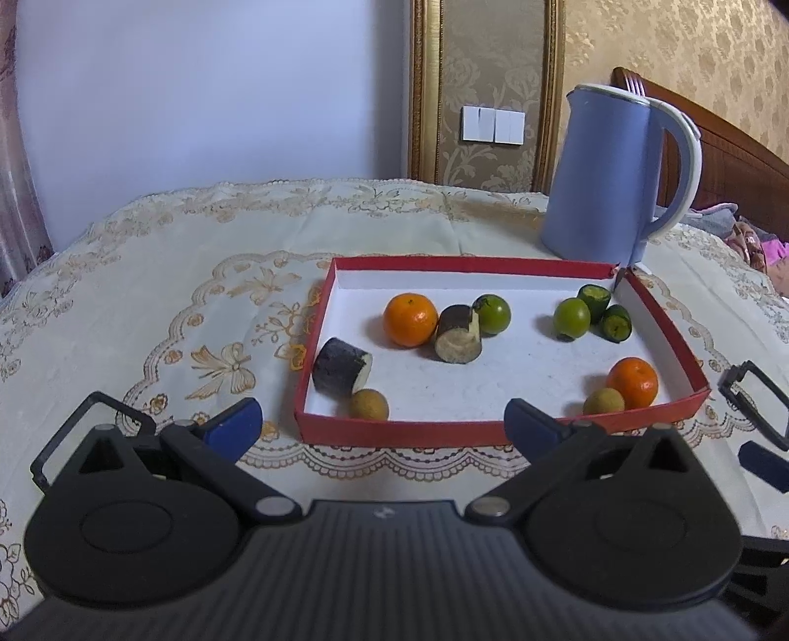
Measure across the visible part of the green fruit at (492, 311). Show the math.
Real span ≈ 3.4 cm
Edge pixels: (487, 293), (499, 332)
Span in pixels = √((499 − 487)² + (332 − 293)²) = 41 px
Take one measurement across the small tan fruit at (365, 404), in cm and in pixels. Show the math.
Real span ≈ 2.3 cm
Edge pixels: (351, 403), (388, 406)
Span in pixels = √((388 − 351)² + (406 − 403)²) = 37 px
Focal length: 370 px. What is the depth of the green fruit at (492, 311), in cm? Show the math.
Distance from the camera = focal length × real span / span in pixels = 370 × 3.4 / 41 = 30.7 cm
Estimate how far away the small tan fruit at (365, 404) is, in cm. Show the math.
Distance from the camera = focal length × real span / span in pixels = 370 × 2.3 / 37 = 23.0 cm
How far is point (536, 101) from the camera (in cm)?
78.7
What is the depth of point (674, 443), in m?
0.068
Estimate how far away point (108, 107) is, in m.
0.706
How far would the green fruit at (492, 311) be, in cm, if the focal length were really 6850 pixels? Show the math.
Distance from the camera = focal length × real span / span in pixels = 6850 × 3.4 / 41 = 568.0 cm
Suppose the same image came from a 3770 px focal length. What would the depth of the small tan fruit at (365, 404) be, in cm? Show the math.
Distance from the camera = focal length × real span / span in pixels = 3770 × 2.3 / 37 = 234.4 cm
